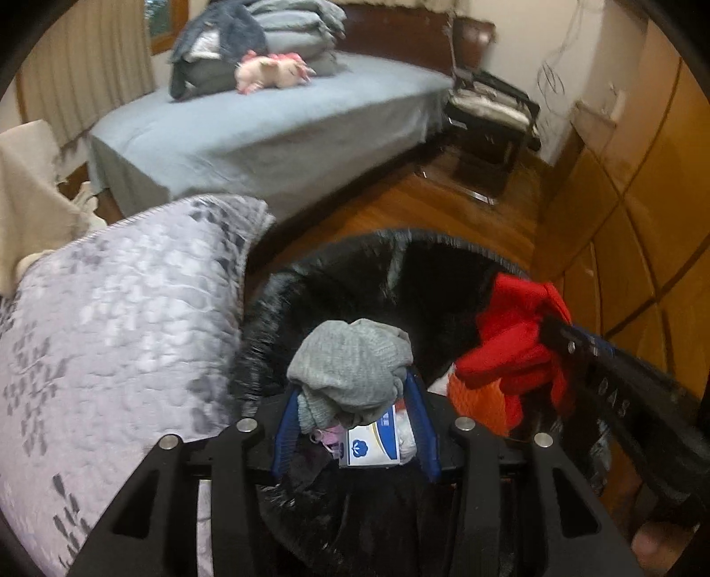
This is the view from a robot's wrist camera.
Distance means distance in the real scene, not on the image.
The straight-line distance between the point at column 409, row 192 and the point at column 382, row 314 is 109.3 cm.
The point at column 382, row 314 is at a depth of 25.4 cm.
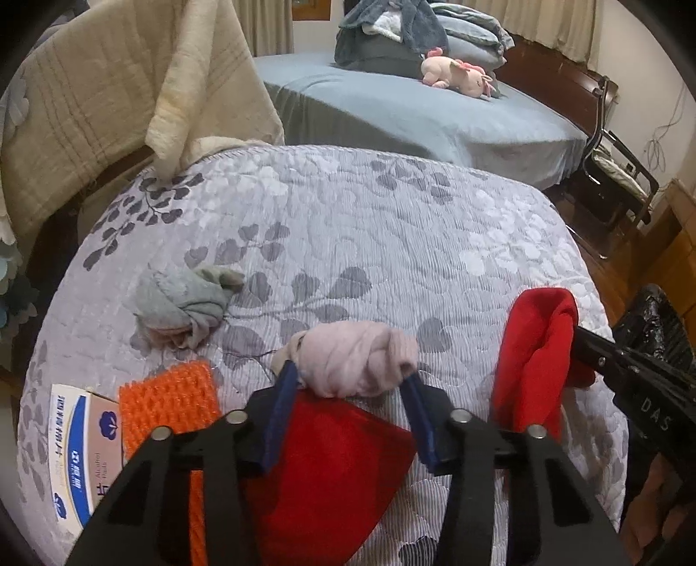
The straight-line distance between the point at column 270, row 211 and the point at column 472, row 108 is 79.0 cm.
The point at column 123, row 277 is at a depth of 16.7 cm.
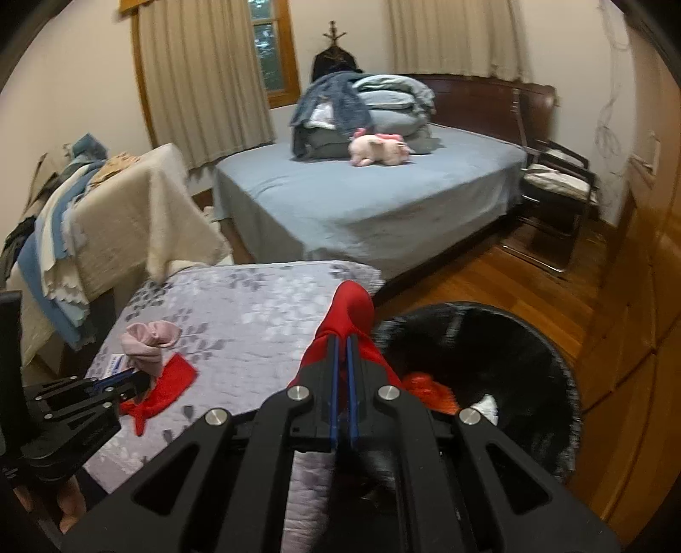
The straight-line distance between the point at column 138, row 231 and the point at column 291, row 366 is 58.6 cm.
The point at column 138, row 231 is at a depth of 55.5 cm.
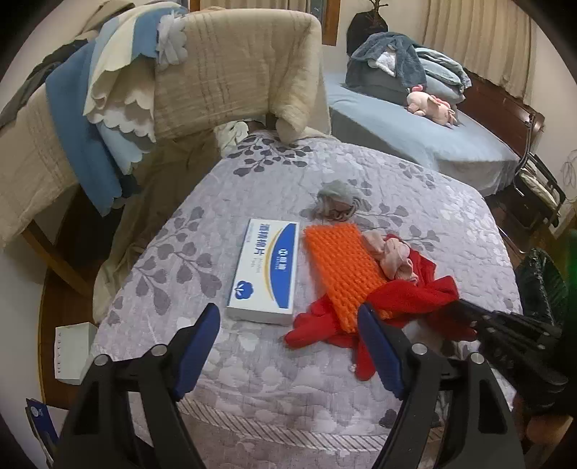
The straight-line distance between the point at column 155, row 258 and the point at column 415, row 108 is 135.6 cm.
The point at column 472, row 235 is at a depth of 28.6 cm.
